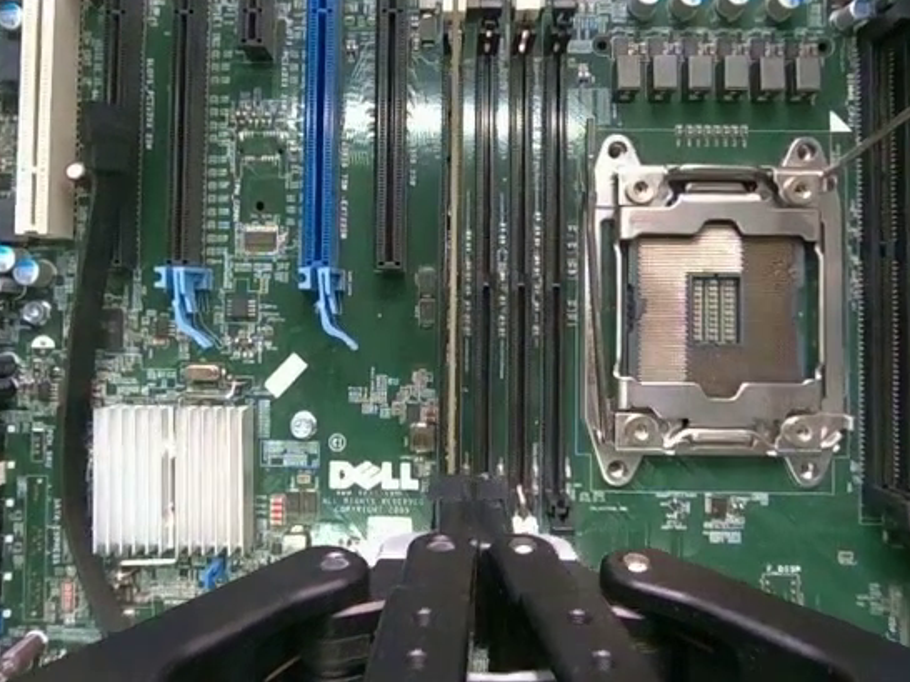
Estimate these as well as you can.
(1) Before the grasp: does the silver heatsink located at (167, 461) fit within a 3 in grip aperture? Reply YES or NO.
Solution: YES
